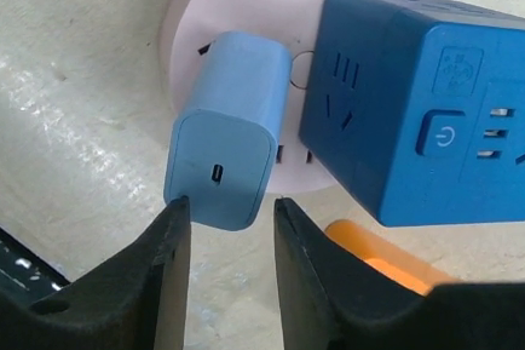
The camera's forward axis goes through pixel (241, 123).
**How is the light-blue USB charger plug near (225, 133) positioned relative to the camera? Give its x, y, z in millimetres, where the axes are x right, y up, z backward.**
-4, -3, -133

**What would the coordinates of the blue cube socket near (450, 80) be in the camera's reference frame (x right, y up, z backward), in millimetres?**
55, 11, -137

